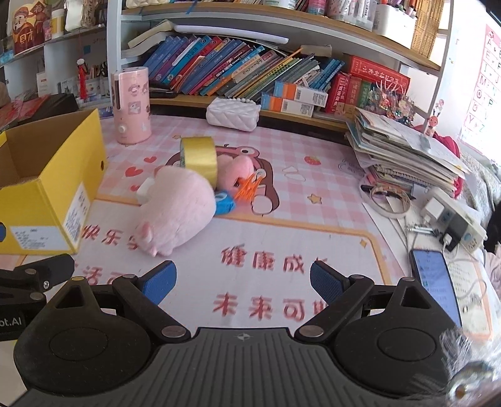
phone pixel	436,284
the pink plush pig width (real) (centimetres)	7.6
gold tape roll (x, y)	199,156
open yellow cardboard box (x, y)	46,188
